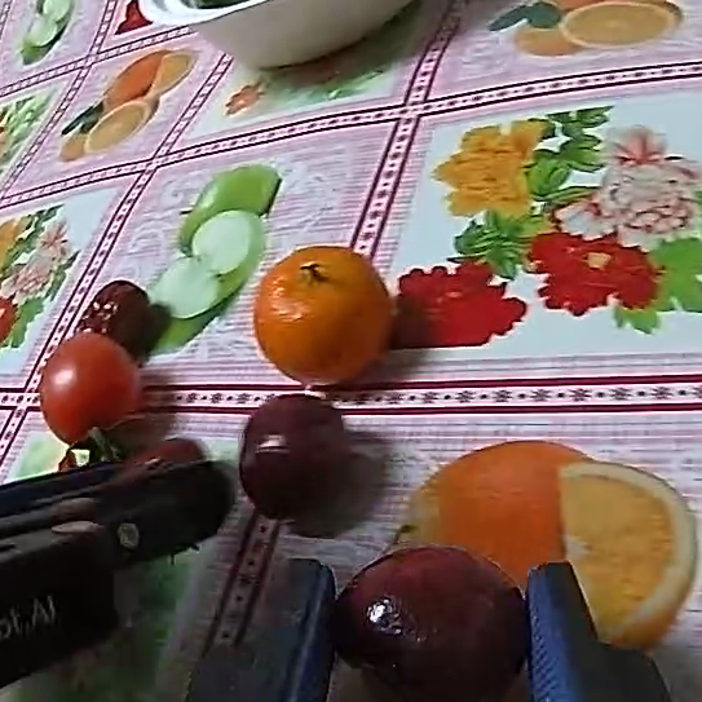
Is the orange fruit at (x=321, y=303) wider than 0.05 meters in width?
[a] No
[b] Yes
a
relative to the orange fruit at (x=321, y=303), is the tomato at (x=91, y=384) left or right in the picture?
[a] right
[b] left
b
